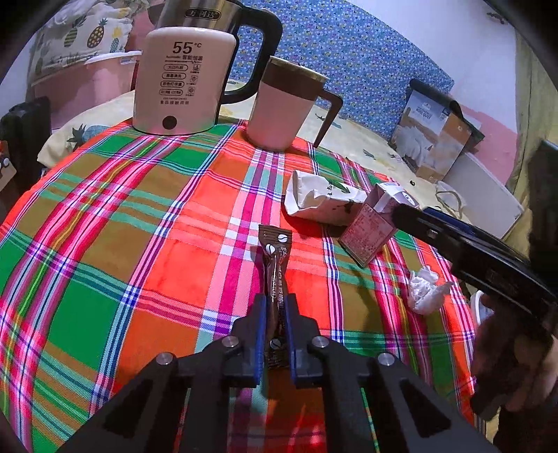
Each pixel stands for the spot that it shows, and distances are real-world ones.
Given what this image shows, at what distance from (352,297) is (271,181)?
0.486ft

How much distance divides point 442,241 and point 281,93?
24.7 centimetres

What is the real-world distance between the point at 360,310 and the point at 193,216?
0.150 m

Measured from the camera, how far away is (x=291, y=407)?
0.093 m

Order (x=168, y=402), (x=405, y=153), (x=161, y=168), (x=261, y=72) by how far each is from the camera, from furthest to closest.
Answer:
1. (x=405, y=153)
2. (x=261, y=72)
3. (x=161, y=168)
4. (x=168, y=402)

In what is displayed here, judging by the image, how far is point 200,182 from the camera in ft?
0.617

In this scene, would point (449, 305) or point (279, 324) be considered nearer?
point (279, 324)

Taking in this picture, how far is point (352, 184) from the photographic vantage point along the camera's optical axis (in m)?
0.303

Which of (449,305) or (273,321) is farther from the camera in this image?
(449,305)

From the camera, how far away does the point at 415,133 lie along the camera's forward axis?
3.301 feet

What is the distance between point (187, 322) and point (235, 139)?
25.7 cm

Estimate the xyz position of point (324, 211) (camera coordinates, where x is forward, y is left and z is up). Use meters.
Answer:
(0.184, -0.041, 0.029)

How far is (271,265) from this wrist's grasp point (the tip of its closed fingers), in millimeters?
22

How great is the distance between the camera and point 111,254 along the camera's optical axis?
0.112 meters

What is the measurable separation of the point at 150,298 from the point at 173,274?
22 millimetres

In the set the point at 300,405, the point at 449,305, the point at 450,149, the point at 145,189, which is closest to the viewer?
the point at 300,405

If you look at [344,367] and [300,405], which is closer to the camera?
[344,367]

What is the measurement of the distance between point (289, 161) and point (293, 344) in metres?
0.256

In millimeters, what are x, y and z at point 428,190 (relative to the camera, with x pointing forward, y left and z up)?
(890, -789, 286)

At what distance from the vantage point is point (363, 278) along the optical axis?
179mm

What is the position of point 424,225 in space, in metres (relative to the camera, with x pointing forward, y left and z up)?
(0.111, -0.092, 0.012)

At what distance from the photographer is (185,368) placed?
64 millimetres

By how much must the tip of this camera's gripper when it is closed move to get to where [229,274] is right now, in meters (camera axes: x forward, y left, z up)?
(0.007, 0.031, 0.015)

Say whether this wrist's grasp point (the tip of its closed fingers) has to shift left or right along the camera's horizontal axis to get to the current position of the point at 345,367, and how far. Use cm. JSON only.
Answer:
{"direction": "right", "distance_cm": 2.4}

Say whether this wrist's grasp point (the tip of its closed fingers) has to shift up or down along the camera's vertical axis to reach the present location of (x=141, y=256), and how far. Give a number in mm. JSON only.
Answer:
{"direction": "up", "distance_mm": 27}

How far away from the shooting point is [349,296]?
0.160m

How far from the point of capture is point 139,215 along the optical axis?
0.140 m
